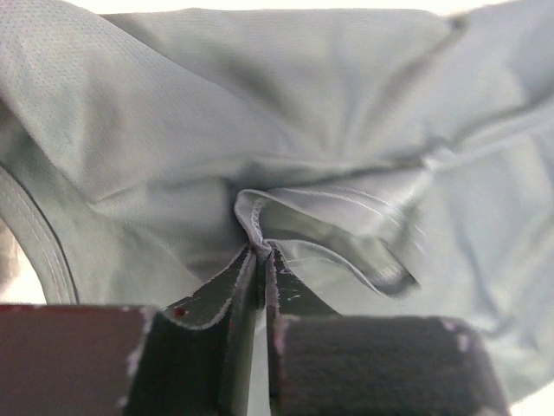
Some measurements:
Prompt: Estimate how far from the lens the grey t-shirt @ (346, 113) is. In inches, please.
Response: roughly 6.6 inches

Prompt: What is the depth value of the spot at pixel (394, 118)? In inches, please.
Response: roughly 7.0 inches

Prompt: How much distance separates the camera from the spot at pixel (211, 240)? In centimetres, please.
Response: roughly 16.2 centimetres

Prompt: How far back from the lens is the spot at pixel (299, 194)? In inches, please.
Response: roughly 6.6 inches

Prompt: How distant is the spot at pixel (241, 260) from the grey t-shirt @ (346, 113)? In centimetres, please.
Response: roughly 9.4 centimetres

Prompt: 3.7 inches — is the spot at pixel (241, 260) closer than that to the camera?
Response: no

